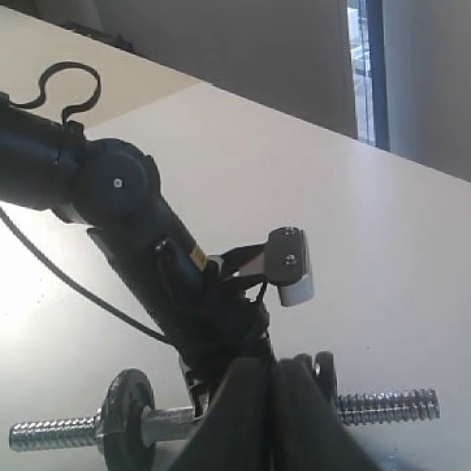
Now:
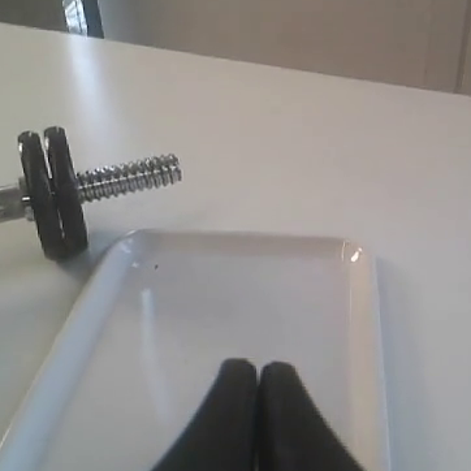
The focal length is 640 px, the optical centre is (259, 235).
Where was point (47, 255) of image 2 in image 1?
hidden
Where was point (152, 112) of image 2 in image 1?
[423, 277]
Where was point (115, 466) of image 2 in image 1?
out of view
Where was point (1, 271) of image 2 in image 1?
hidden
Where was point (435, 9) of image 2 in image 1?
out of view
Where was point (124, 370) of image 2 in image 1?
out of view
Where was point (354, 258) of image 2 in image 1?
out of view
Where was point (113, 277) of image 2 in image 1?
out of view
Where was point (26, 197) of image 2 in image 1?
hidden
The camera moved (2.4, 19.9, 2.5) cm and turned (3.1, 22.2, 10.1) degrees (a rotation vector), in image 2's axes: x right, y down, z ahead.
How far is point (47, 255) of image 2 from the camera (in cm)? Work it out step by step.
In image 1: hidden, so can't triangulate
Depth: about 45.6 cm
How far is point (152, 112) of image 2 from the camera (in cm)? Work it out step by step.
In image 1: (423, 277)
Lens distortion: small
With the camera's turn undone = (423, 277) rotated by (-3.1, -22.2, -10.1) degrees = (180, 304)
Shift in y = 304 - 112 = 192 px
Pixels from centre = 304 - 235 = 69 px
Depth = (focal length * move down - pixels from centre * move ahead) / shift = (640 * 19.9 - 69 * 2.5) / 192 = (12736 - 172.5) / 192 = 12563.5 / 192 = 65.4 cm
